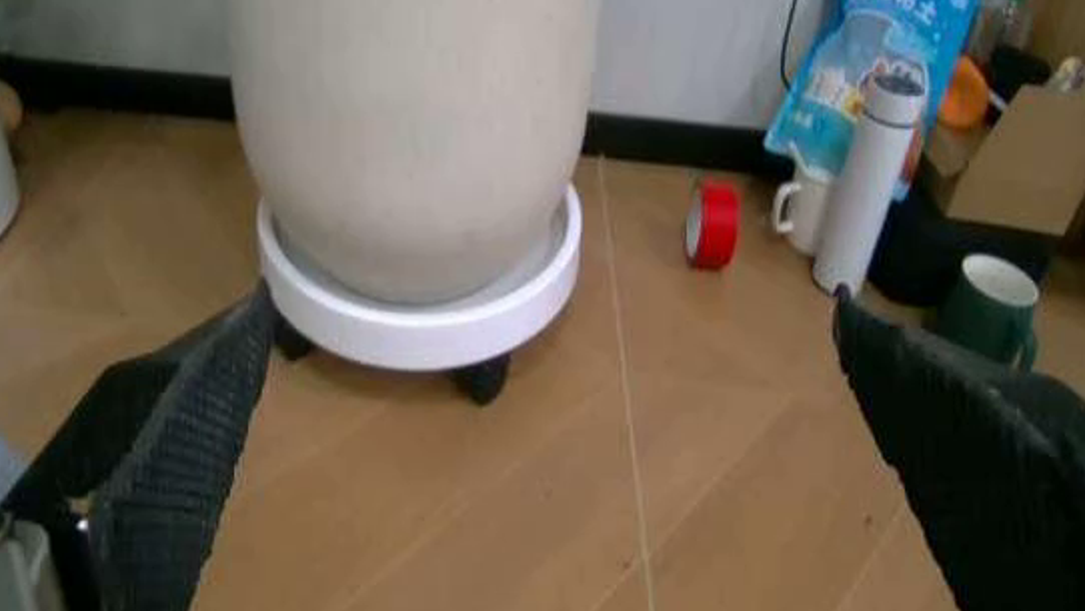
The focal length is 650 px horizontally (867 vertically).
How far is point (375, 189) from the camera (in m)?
0.588
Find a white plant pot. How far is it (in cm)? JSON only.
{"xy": [419, 37], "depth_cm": 52.7}
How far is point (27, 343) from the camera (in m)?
0.760
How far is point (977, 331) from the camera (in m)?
0.785
